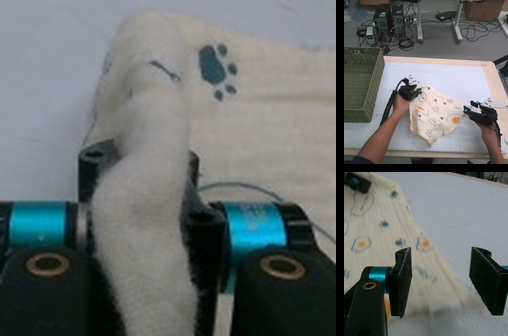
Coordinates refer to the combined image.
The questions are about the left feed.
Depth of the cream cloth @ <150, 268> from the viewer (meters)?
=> 0.084
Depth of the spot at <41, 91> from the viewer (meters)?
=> 0.167
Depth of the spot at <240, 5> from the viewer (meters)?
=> 0.197
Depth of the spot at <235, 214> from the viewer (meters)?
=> 0.089
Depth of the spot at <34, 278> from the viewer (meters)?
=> 0.067
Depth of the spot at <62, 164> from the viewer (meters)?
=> 0.152
